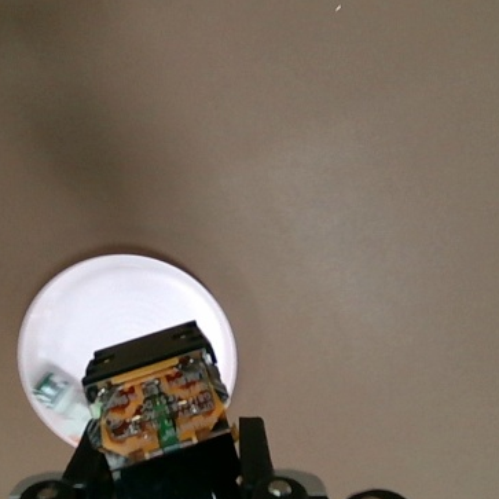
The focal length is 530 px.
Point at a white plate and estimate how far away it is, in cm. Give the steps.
Position in the image: (112, 298)
Edges: (19, 372), (219, 306)
Size in pixels = √((219 − 19)² + (372 − 306)²) = 211 px
Physical size ≈ 18.1 cm
Distance = focal length × physical size ÷ size in pixels = 530 × 18.1 ÷ 211 = 45.5 cm
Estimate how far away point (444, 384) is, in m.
0.466
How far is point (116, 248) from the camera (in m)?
0.456
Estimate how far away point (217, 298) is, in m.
0.460
